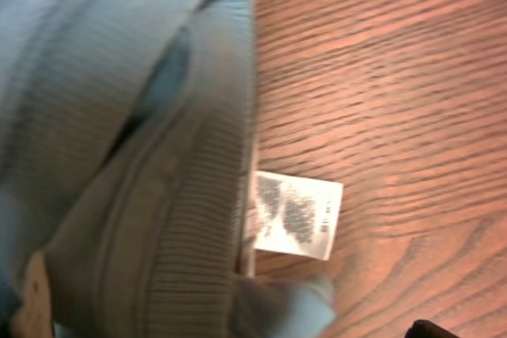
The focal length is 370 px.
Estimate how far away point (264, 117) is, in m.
0.162
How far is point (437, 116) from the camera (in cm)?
15.7
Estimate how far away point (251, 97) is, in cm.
15.8
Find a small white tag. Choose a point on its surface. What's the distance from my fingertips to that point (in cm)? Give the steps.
Where the fingertips would meet: pixel (227, 333), depth ≈ 9.5 cm
Small white tag: pixel (296, 200), depth ≈ 16.3 cm
Ahead = object depth - fingertip depth = 16.3 - 9.5 = 6.8 cm
Right of the fingertips ≈ 3.0 cm
Down from the fingertips ≈ -3.4 cm
Straight-line distance = sqrt(ahead^2 + right^2 + down^2) = sqrt(6.8^2 + 3.0^2 + (-3.4)^2) = 8.2 cm
